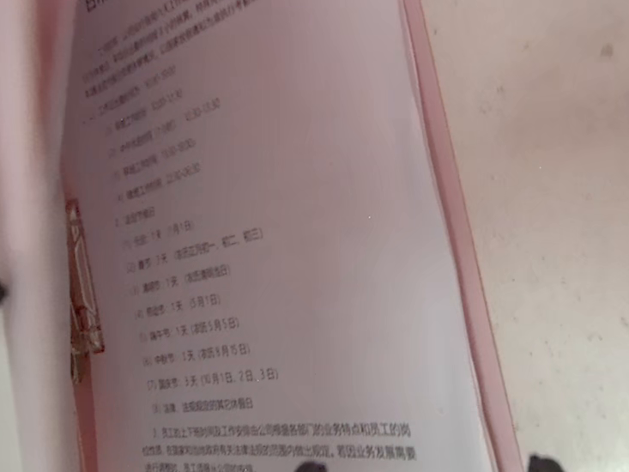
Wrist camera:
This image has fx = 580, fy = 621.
Prompt: Along the viewing direction, how far away is the spot at column 231, row 71? Tell me briefly.
Response: It's about 22.2 cm away.

Prompt: Along the viewing direction, how far away is the spot at column 189, row 127? Tell me briefly.
Response: It's about 24.3 cm away.

Prompt: Along the viewing direction, how far away is the spot at column 132, row 40? Tell me briefly.
Response: It's about 26.1 cm away.

